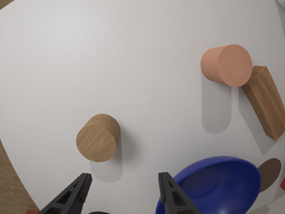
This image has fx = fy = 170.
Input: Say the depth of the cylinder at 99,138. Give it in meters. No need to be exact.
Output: 0.21
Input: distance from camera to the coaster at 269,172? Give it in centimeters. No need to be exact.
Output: 28
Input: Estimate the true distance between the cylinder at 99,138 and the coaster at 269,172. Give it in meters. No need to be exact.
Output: 0.37
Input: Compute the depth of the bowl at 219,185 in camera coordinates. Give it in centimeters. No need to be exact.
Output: 28
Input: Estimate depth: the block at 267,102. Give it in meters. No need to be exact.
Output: 0.21
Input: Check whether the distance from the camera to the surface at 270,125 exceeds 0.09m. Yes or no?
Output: Yes
